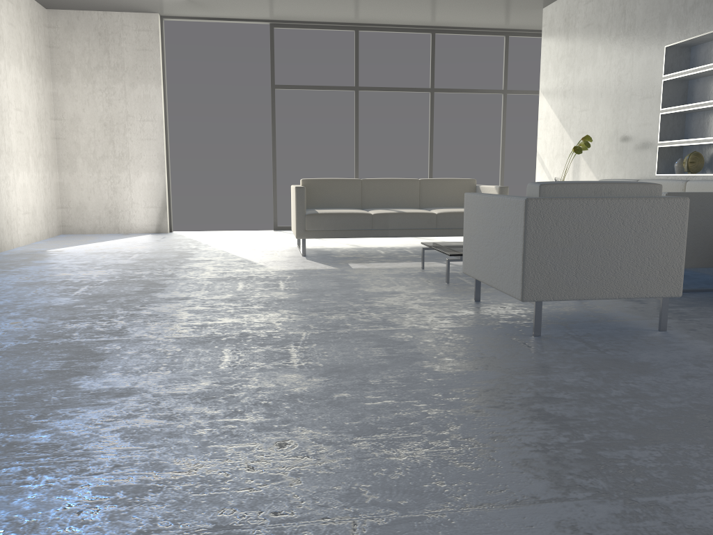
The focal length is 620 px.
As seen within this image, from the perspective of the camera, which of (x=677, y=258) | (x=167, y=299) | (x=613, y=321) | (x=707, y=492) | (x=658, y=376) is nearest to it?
(x=707, y=492)

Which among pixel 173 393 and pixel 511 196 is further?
pixel 511 196

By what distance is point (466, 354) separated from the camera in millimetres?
2394

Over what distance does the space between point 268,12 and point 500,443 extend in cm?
648

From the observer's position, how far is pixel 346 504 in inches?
51.2

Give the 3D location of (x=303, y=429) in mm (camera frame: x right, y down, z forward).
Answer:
(-143, 442, 1684)

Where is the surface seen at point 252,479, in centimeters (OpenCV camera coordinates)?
(-24, 48, 141)

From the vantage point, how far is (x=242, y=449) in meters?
1.56

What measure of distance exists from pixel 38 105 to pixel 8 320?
4.42 metres

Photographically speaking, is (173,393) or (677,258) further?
(677,258)

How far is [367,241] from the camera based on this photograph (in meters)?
6.48

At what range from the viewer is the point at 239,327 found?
2.81 metres

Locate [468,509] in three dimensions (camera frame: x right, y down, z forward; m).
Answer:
(0.23, 0.50, 1.28)

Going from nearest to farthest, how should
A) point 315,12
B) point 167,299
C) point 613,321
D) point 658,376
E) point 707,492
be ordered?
1. point 707,492
2. point 658,376
3. point 613,321
4. point 167,299
5. point 315,12

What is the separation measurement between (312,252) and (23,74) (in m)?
3.47

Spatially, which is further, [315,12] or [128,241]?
[315,12]

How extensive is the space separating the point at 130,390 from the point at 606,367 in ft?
5.40

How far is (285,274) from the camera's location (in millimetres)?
4330

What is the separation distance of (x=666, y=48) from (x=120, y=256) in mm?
4719

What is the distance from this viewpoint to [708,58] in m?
4.60

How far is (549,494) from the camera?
1.34 metres

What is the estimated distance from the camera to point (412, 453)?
1541 millimetres

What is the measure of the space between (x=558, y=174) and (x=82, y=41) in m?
5.45
